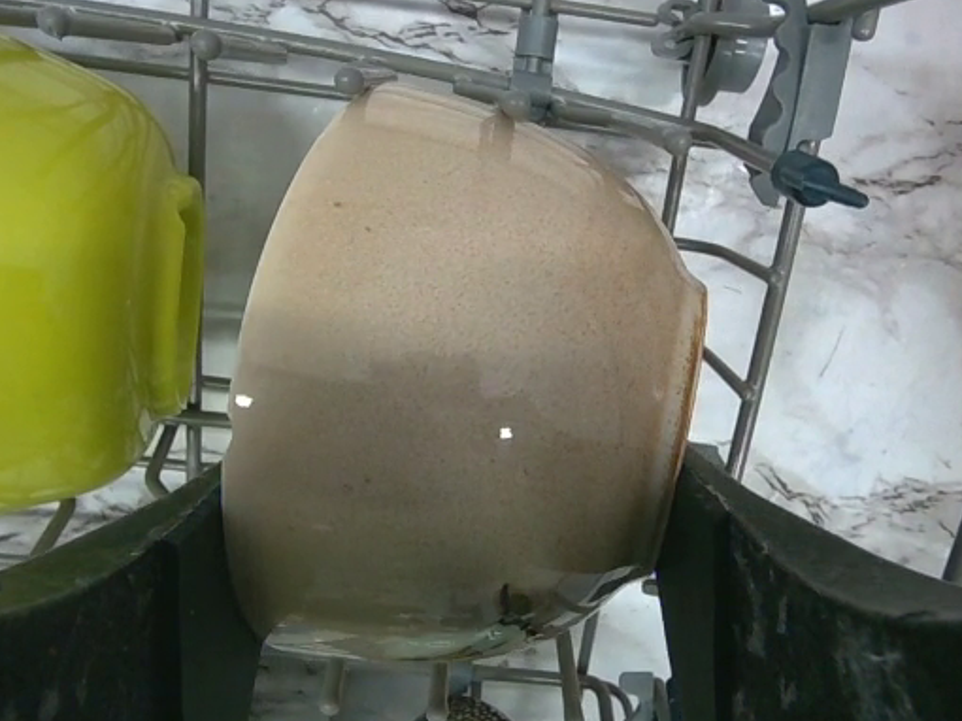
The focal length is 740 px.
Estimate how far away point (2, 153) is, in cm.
12.4
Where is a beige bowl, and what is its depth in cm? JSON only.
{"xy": [463, 395], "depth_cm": 10.6}
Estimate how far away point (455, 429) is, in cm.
10.6
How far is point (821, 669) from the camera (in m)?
0.069
